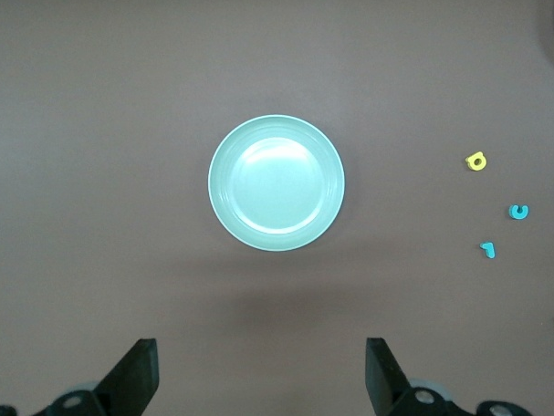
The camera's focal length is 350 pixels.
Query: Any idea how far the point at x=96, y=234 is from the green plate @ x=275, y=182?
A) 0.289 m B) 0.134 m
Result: A)
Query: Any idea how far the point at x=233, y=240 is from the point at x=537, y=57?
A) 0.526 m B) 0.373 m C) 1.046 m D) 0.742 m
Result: A)
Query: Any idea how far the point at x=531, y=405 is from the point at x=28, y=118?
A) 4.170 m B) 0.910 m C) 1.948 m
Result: B)
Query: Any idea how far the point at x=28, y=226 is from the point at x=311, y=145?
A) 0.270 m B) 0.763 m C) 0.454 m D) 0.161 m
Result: C)
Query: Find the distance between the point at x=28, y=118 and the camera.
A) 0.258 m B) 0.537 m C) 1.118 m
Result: B)
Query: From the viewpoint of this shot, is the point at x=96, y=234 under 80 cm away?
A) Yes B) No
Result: A)
